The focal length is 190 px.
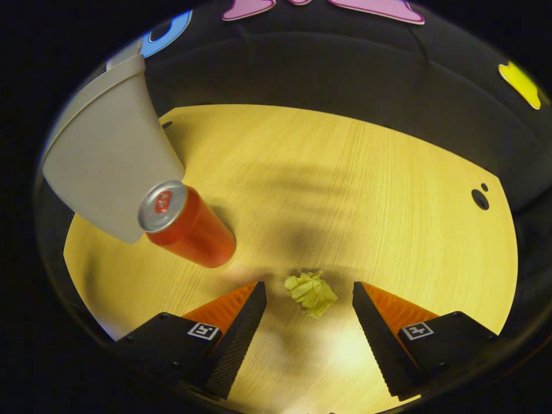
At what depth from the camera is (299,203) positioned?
231 millimetres

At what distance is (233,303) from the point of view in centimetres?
11.1

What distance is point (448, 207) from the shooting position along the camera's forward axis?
0.193m

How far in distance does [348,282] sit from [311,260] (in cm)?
4.9

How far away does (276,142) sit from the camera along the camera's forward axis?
0.303 metres

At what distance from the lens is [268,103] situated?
38.0 centimetres

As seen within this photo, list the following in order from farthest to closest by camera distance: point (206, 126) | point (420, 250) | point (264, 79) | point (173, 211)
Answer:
point (206, 126)
point (264, 79)
point (420, 250)
point (173, 211)

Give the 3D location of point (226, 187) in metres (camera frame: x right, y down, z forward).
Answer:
(-0.073, -0.033, 0.261)

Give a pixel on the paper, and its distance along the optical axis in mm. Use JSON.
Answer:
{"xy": [310, 294], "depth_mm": 159}

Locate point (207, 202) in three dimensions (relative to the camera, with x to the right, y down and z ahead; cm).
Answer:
(-9.9, -0.8, 25.0)

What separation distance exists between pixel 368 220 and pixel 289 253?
10.7cm

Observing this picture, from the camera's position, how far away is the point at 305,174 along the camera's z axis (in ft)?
0.836

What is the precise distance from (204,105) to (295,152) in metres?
0.413

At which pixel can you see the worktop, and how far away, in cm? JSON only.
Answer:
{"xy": [369, 190], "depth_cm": 22.8}

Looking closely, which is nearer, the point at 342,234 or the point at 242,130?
the point at 342,234

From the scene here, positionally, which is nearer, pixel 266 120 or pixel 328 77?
pixel 328 77

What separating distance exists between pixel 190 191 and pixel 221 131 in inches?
10.90

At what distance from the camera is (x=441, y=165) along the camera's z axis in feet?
0.780

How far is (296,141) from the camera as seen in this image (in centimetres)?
29.9
